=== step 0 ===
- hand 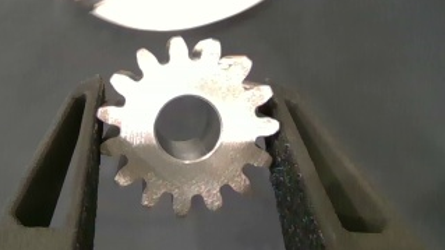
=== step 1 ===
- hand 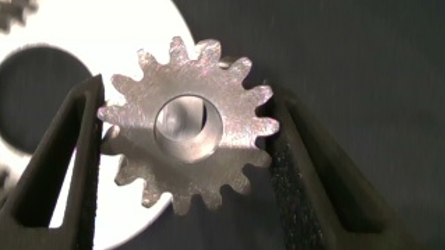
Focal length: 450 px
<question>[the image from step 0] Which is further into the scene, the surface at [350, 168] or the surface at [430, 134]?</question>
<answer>the surface at [430, 134]</answer>
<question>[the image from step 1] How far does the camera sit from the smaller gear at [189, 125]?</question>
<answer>approximately 4.5 inches</answer>
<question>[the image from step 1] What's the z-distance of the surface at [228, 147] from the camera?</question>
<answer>approximately 4.3 inches</answer>
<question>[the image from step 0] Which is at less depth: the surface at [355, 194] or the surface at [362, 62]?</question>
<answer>the surface at [355, 194]</answer>
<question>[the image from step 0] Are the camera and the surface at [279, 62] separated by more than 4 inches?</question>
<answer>yes</answer>
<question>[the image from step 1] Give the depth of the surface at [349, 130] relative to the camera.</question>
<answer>approximately 8.2 inches</answer>
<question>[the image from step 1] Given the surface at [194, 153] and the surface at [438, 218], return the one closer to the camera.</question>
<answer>the surface at [194, 153]</answer>
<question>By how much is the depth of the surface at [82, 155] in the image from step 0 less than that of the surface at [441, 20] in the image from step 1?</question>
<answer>4.8 inches</answer>
